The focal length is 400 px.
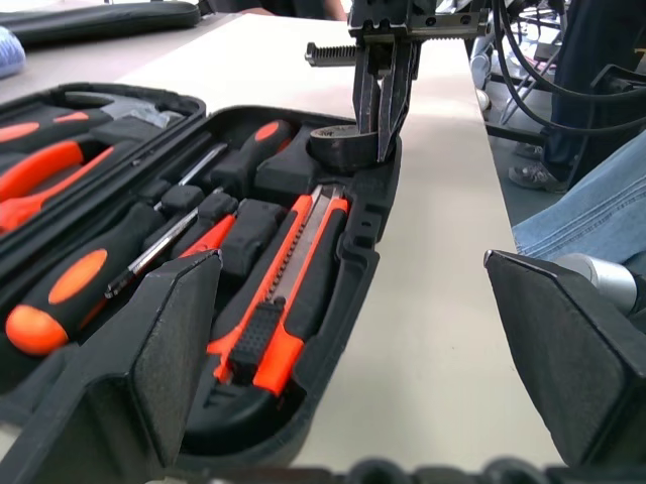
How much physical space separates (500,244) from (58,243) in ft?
0.733

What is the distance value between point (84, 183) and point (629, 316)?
17.58 inches

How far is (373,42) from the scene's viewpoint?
0.789 ft

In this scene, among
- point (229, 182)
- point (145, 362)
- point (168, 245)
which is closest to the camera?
point (145, 362)

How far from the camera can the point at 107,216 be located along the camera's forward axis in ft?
0.647

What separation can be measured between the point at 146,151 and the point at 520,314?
224mm

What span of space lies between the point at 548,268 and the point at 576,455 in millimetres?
34

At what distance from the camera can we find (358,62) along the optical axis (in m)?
0.248

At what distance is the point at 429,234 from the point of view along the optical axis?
0.226m

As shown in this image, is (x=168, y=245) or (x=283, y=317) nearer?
(x=283, y=317)

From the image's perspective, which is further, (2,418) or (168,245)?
(168,245)

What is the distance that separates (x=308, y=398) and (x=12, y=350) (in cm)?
11.5

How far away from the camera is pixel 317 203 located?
221mm

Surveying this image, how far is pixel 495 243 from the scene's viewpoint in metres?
0.222

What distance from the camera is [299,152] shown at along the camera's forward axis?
253mm

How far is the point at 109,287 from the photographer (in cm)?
16.2

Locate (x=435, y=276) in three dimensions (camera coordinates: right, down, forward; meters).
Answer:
(0.057, 0.016, 0.198)

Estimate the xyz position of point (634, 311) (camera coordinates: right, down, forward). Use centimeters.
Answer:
(29.2, 6.1, 36.4)

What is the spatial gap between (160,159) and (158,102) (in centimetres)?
10.9

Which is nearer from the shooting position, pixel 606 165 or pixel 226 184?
pixel 226 184

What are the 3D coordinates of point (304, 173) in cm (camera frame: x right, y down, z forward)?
(-1.0, -4.2, 23.5)

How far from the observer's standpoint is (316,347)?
0.138 metres

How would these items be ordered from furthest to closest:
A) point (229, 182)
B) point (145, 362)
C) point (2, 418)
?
1. point (229, 182)
2. point (2, 418)
3. point (145, 362)
